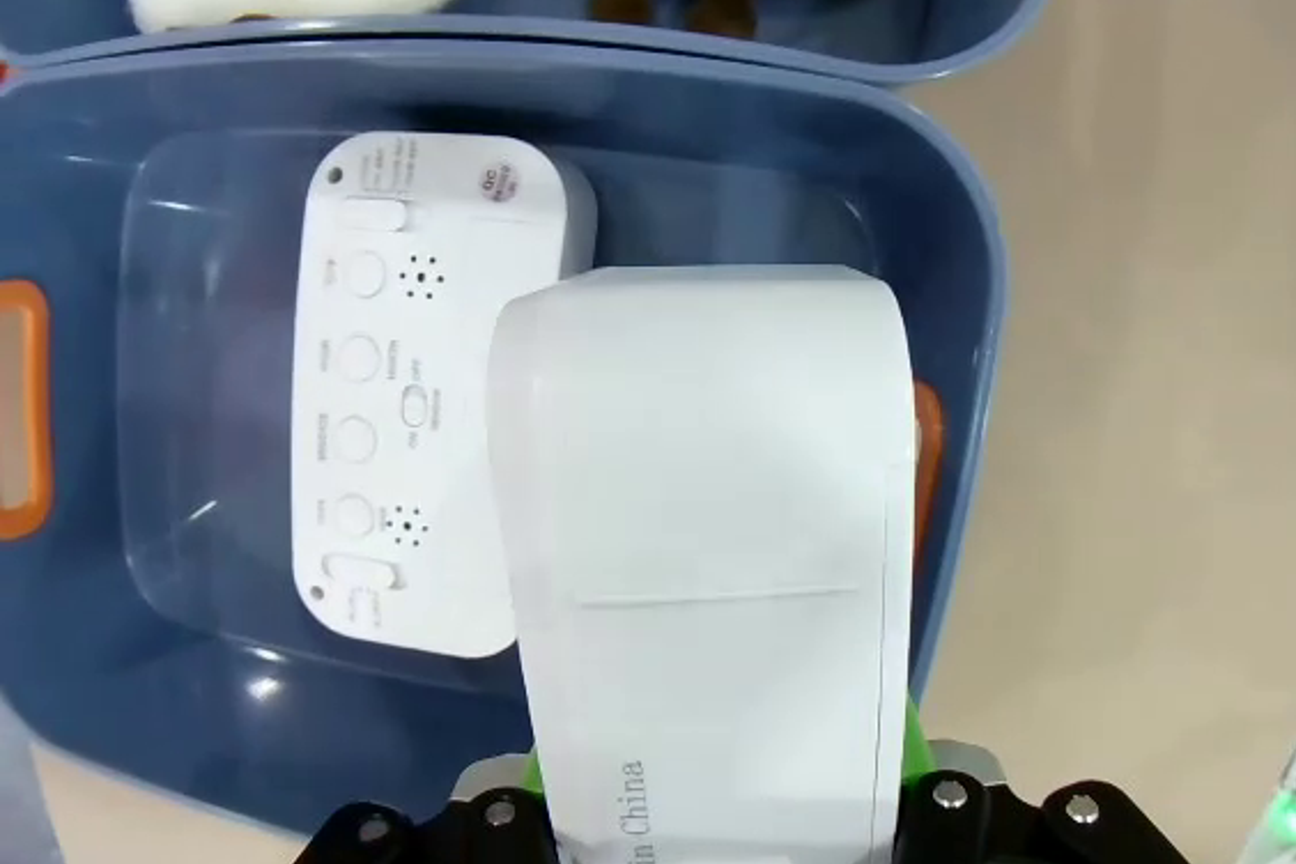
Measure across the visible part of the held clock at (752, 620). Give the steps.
Actual span ~ 4.5 cm
Endpoints: (519, 644), (912, 604)
Span in pixels = sqrt((912 - 519)**2 + (644 - 604)**2) = 395 px
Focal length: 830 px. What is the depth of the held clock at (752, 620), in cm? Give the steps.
Distance from the camera = focal length * actual span / span in pixels = 830 * 4.5 / 395 = 9.5 cm
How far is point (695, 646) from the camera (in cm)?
9.1
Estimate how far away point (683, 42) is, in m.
0.145
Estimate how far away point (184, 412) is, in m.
0.250
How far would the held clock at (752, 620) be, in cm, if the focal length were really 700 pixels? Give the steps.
Distance from the camera = focal length * actual span / span in pixels = 700 * 4.5 / 395 = 8.0 cm
